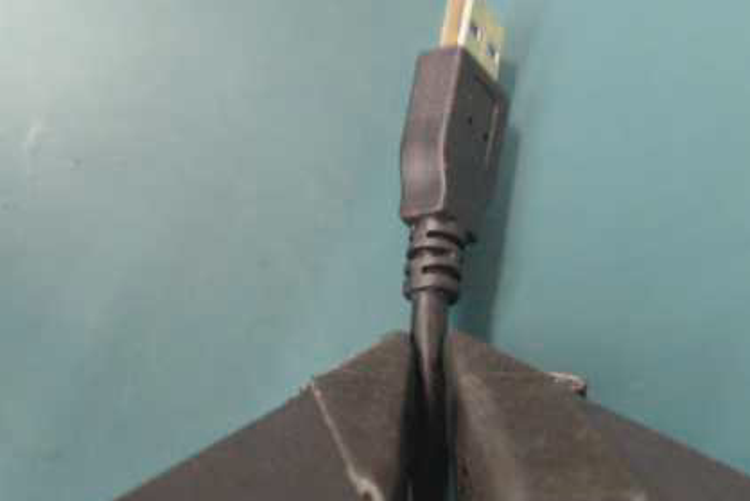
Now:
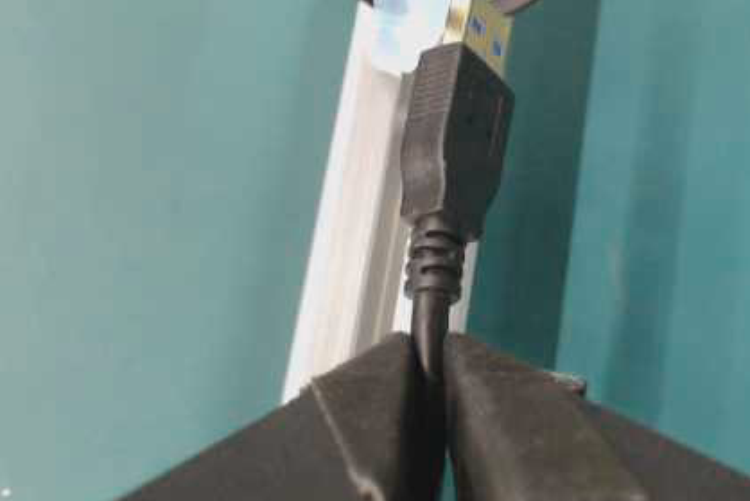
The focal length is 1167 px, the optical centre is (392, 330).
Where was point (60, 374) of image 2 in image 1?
out of view
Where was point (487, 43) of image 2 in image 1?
moved
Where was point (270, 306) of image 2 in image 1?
out of view
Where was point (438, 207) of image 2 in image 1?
moved
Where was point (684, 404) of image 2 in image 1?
out of view
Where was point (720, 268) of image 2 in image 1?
out of view
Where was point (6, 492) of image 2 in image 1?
out of view
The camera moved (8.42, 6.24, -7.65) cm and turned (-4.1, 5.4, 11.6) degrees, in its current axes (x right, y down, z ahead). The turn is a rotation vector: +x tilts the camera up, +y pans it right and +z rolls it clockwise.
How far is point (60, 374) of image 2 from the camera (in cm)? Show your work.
Match in image 1: out of view, so can't triangulate
Depth by eye: about 22.5 cm
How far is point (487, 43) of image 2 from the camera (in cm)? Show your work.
Match in image 1: it moved, so can't triangulate
Depth by eye: about 17.0 cm
